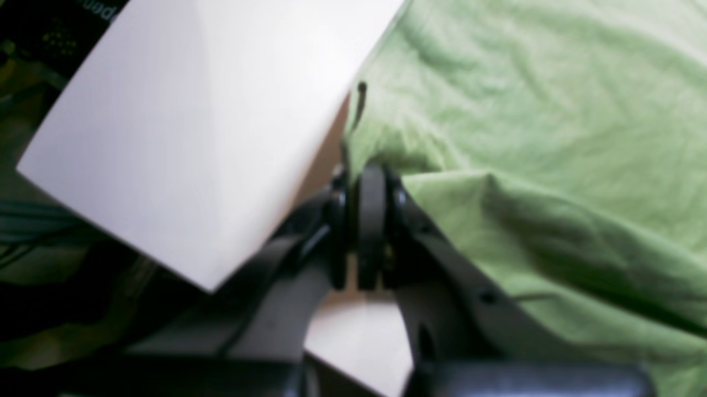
Prompt: How far is point column 187, row 35 from point column 618, row 95, in cm? A rough figure will do.
Response: 33 cm

Prompt: Please report the distance between the lens and point column 618, row 95. Give it in cm. A rough figure will do.
Response: 23 cm

Prompt: What's the range from the camera to point column 384, row 17, in cm? A rough figure will do.
Response: 23 cm

Prompt: From this vantage point, how far off is point column 634, row 96, in cm? A rough figure will do.
Response: 23 cm

Prompt: Depth estimate for point column 477, row 235, please. Give it in cm. A rough figure will do.
Response: 19 cm

Prompt: I'd like the distance from the camera to point column 647, row 202. Give it in cm. A rough figure will do.
Response: 22 cm

Prompt: Straight-line distance, point column 647, row 202 to point column 477, row 235, in cm? A rough figure will do.
Response: 14 cm

